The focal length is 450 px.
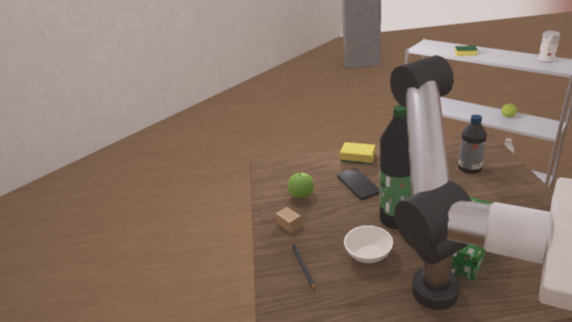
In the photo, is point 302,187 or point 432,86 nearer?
point 432,86

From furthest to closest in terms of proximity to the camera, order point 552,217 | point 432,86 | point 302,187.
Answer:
point 302,187 → point 432,86 → point 552,217

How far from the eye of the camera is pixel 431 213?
545 mm

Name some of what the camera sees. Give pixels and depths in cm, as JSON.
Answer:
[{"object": "bottle", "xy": [394, 166], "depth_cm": 99.9}, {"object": "phone", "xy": [359, 184], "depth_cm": 125.9}, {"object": "bowl", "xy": [368, 243], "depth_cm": 105.2}]

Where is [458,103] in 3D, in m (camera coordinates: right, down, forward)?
(0.903, -0.300, 2.262)

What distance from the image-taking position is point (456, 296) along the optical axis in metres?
0.86

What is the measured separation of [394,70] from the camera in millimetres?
729

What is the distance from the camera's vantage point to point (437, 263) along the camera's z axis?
0.83m

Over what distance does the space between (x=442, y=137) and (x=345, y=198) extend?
605mm

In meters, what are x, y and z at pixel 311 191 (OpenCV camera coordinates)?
(0.072, 0.083, 1.226)

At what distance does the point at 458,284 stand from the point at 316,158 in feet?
2.14

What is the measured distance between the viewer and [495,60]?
1.92 meters

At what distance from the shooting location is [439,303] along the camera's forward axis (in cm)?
85.6

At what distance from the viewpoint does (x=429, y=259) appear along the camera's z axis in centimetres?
81.9

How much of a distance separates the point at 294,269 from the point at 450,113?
1.50 m

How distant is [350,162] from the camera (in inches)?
54.16

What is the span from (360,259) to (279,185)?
410mm
